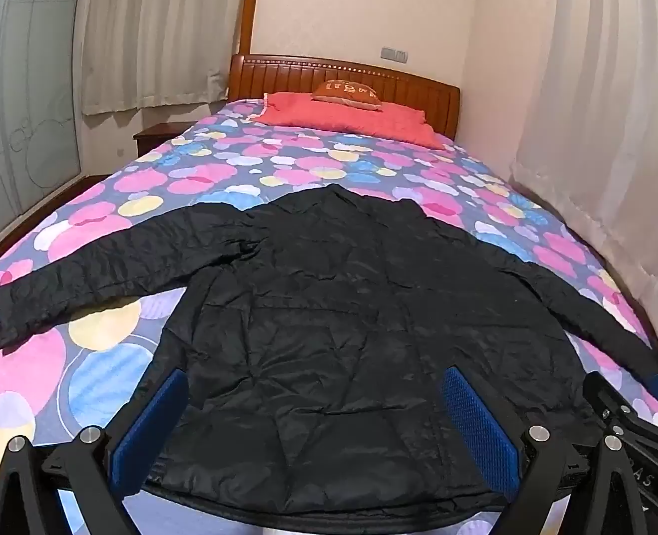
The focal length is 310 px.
Operator: I'm checking: the surface at (196,533) further than 9 cm from the camera?
1. No
2. Yes
Robot: 2
Operator: How far is the surface at (507,58) located from the surface at (194,51)?
1. 373.0 cm
2. 177.1 cm
3. 785.6 cm
Robot: 2
Operator: Camera distance of the surface at (353,85)?
1. 236.7 cm
2. 140.0 cm
Robot: 2
Operator: The surface at (564,272) further away than the surface at (545,392)?
1. Yes
2. No
Robot: 1
Operator: what depth is the surface at (369,62) at
1. 160.0 cm
2. 101.1 cm
Robot: 1
Operator: Could you figure out which of the surface at (507,58) and the surface at (194,51) is farther away?
1. the surface at (507,58)
2. the surface at (194,51)
Robot: 2
Operator: What is the true 3D distance from the surface at (353,85) to the surface at (196,533)?
1. 86.4 cm
2. 171.1 cm
Robot: 2
